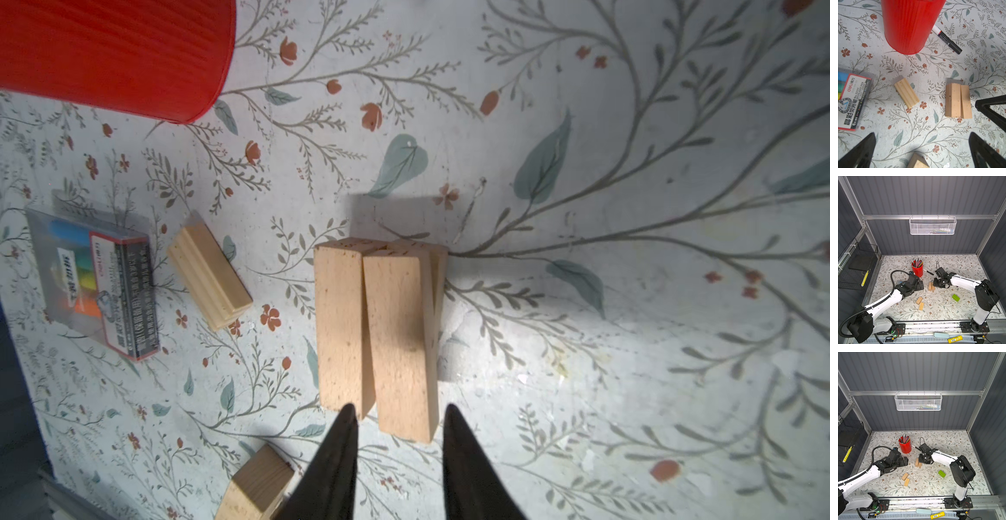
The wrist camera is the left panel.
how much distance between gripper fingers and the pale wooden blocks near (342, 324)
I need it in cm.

about 4.6 cm

